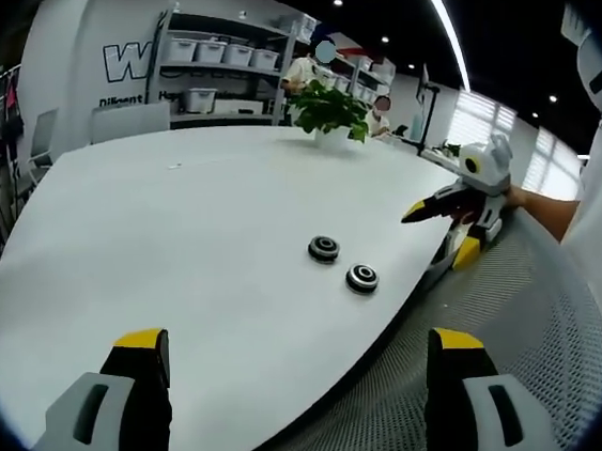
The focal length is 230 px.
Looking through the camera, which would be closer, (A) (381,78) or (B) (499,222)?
(B) (499,222)

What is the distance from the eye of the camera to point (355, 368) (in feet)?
0.62

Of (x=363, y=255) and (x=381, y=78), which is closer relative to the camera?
(x=363, y=255)

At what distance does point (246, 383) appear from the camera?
15.3cm

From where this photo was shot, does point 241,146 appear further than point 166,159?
Yes

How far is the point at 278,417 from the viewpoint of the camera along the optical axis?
0.13m

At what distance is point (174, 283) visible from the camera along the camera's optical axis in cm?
22.7

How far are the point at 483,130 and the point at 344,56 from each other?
3.58 m

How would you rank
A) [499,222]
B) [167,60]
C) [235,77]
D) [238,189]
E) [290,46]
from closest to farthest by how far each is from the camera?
1. [499,222]
2. [238,189]
3. [167,60]
4. [290,46]
5. [235,77]

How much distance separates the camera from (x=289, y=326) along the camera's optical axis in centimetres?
21.3

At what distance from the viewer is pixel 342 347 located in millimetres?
199

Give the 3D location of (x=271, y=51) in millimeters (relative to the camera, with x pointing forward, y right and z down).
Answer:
(1967, -351, -1943)

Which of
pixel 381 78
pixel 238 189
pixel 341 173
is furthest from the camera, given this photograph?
pixel 381 78

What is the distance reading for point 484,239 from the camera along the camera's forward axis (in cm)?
21.4

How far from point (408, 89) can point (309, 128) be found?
511.1 cm

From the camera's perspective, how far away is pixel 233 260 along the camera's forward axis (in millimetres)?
282

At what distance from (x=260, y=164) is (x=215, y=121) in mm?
2146

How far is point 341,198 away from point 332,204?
55 millimetres

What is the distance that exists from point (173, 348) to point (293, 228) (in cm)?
26.1

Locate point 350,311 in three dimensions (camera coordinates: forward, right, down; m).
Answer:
(0.242, 0.056, 0.099)

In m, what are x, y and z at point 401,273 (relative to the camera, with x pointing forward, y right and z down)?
(0.318, 0.154, 0.073)

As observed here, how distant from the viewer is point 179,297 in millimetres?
212

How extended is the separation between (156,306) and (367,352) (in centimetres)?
22.9
